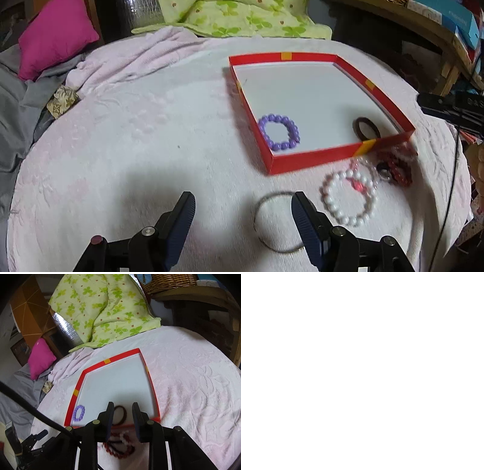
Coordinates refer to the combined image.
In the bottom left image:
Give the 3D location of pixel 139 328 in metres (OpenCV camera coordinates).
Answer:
(0.115, -0.345, 0.536)

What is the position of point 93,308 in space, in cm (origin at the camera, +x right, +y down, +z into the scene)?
(-25.4, -64.1, 61.0)

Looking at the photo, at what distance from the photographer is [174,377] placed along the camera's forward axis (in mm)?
225

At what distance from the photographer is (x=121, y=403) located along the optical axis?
230mm

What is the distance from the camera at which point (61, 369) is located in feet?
1.924

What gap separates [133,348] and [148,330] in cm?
23.0

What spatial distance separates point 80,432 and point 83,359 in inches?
23.16

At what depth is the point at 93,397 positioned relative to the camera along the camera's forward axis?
0.288 metres

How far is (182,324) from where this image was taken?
69.3cm

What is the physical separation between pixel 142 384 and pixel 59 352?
1.022 metres

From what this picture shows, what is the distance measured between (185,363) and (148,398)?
166mm

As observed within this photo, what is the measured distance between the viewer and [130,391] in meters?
0.245

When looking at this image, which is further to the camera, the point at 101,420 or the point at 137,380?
the point at 137,380

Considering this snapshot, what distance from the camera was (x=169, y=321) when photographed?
748 millimetres

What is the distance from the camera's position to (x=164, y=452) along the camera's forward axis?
0.138ft

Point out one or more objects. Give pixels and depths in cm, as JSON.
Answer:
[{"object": "red tray", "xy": [108, 360], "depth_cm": 37.0}]

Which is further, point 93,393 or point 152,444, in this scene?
point 93,393

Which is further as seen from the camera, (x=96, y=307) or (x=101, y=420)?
(x=96, y=307)
